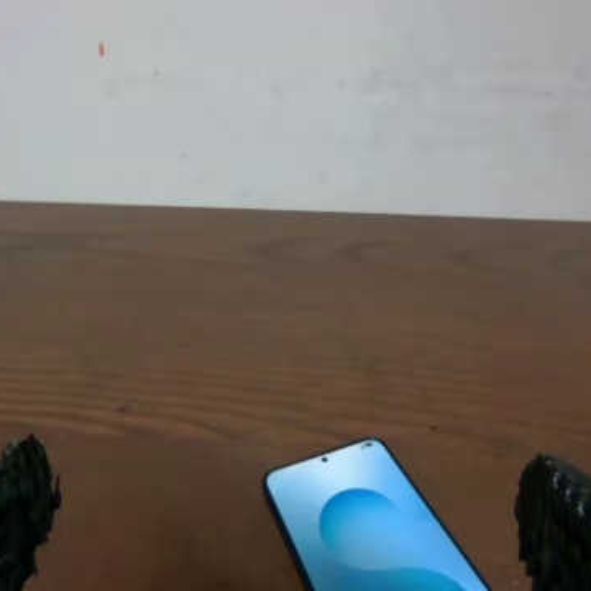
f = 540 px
So is the phone left of the fingers, or right of them?
=> Right.
Find the gripper-frame vertical offset from the pointing axis to the phone. A rough figure will do.
=> Down 15 centimetres.
Along the gripper's pointing direction, would the phone lie beyond a 20 centimetres advance?
=> No.
